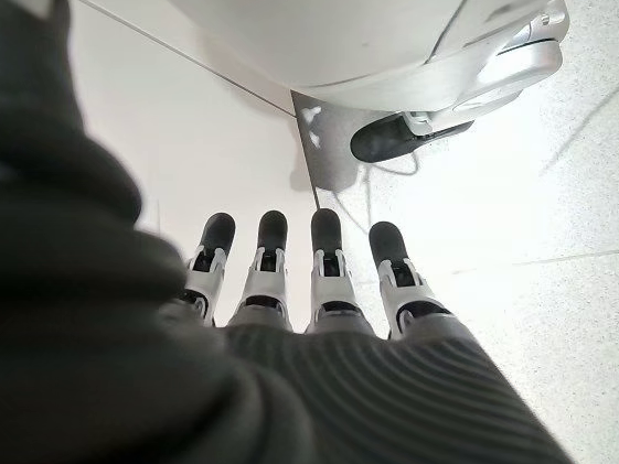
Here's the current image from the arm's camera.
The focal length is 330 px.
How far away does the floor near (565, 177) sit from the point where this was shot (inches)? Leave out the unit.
19.5

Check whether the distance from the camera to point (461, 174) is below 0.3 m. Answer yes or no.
No.

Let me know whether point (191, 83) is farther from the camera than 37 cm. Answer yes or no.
No.

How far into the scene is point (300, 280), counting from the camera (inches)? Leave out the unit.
16.8

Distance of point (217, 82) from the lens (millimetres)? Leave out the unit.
316

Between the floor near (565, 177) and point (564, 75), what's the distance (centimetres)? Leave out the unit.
14.0

